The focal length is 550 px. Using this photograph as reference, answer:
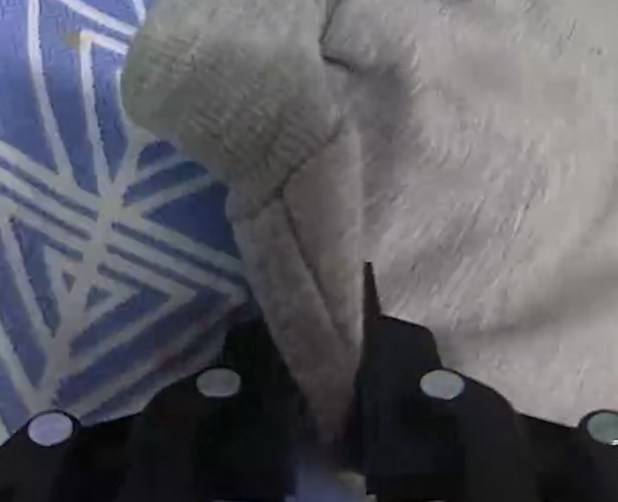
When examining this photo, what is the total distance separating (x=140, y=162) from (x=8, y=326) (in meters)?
0.051

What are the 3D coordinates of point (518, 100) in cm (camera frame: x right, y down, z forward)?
(7.0, -4.8, 16.6)

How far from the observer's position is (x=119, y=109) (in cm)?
12.7

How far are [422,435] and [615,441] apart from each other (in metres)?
0.029

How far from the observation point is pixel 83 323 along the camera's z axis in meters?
0.107

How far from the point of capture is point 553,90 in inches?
6.88

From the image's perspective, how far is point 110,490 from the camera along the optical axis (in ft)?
0.248

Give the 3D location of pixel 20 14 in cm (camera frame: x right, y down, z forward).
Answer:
(-7.7, -5.8, 11.8)

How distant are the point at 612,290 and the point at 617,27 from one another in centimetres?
12.2

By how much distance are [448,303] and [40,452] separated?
0.353ft

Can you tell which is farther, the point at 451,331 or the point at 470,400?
the point at 451,331

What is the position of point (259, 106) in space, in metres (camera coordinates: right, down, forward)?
(-0.009, -0.026, 0.095)

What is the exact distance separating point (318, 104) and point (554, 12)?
0.146 m

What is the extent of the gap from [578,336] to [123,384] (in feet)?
0.426

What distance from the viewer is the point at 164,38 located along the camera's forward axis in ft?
0.302

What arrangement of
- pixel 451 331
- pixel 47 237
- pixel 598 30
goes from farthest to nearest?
pixel 598 30 > pixel 451 331 > pixel 47 237

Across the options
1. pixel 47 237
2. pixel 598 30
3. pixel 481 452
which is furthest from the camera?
pixel 598 30

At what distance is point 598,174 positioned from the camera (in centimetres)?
17.6

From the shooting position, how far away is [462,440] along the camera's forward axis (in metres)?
0.071

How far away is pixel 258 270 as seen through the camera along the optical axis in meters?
0.097

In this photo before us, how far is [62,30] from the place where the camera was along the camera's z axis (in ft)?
0.405

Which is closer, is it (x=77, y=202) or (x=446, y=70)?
(x=77, y=202)

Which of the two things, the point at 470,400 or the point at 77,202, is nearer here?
the point at 470,400
